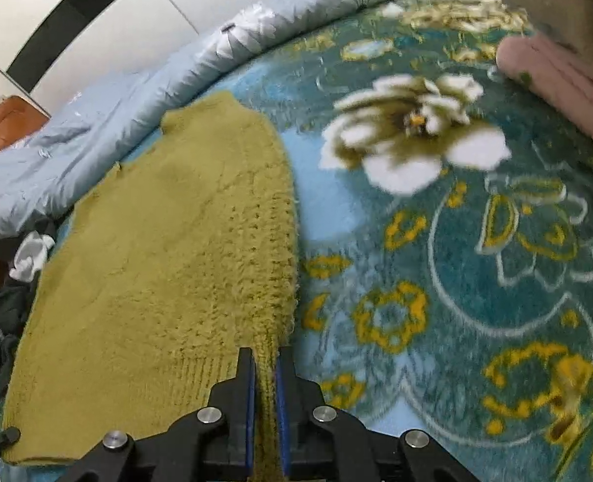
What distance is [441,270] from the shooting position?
0.140 metres

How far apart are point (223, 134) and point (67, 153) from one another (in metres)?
0.767

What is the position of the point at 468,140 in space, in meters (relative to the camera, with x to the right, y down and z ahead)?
(0.120, -0.072, 0.176)

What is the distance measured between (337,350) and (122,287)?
21.1 centimetres

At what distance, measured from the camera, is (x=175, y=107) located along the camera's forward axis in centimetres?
55.0

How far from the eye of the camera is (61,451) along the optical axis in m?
0.161

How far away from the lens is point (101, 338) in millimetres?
219

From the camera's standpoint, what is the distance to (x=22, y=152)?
672 mm

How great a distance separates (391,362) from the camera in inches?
5.04

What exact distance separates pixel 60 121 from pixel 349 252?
1210mm

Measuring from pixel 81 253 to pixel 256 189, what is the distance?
326 millimetres

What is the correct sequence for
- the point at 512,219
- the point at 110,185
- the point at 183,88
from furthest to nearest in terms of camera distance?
1. the point at 183,88
2. the point at 110,185
3. the point at 512,219

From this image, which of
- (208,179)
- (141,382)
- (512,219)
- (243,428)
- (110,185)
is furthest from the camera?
(110,185)

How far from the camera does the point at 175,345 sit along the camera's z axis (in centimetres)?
17.1

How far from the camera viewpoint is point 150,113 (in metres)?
0.543

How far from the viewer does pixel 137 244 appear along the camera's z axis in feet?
0.914

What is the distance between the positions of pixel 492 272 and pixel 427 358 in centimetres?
5.3

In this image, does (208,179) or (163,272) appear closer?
(163,272)

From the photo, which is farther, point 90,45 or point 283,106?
point 90,45

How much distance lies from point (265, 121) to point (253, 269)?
176 millimetres

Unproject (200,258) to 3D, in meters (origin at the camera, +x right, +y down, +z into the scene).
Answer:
(-0.068, 0.012, 0.206)

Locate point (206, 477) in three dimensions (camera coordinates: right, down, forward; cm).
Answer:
(-2.1, 5.8, 5.5)
